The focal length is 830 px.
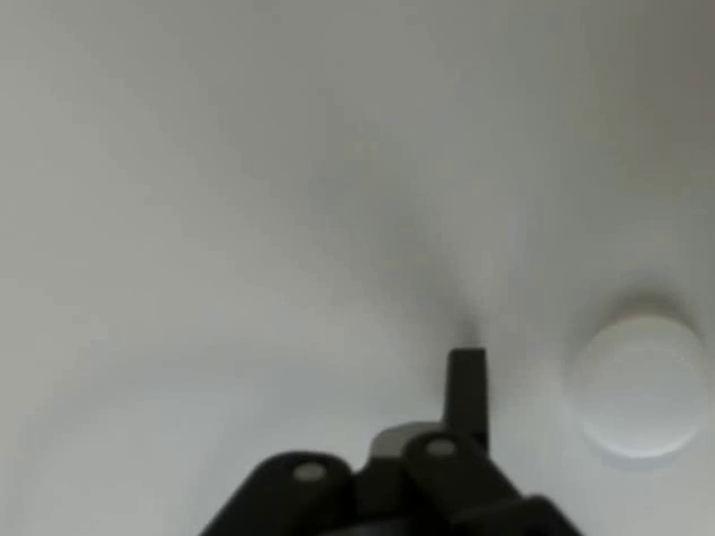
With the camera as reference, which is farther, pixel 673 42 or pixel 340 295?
pixel 340 295

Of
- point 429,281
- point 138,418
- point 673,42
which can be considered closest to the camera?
point 673,42

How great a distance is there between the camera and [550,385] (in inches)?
6.41

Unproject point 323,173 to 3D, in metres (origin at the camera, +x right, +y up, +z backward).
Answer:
(-0.006, 0.018, -0.161)

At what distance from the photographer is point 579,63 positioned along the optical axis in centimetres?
14.6

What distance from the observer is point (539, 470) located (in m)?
0.17

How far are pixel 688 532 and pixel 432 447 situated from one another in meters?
0.08

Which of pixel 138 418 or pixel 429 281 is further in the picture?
pixel 138 418

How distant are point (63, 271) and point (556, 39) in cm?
10.7

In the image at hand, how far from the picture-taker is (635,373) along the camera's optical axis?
6.22 inches

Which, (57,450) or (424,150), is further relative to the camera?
(57,450)

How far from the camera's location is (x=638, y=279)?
0.15 meters

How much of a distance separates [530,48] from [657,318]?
0.06m

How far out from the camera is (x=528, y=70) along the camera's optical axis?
148 mm

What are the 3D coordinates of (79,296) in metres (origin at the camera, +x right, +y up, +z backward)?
(-0.055, -0.006, -0.179)

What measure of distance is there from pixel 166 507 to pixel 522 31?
0.12 meters

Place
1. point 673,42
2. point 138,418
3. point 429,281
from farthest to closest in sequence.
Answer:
point 138,418, point 429,281, point 673,42

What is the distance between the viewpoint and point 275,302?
17.0cm

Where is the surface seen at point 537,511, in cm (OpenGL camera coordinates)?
(2.1, -2.9, -9.7)

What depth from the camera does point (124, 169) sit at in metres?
0.17

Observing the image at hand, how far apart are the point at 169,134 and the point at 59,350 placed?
0.05 metres

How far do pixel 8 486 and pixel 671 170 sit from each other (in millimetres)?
156

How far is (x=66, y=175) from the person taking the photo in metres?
0.17
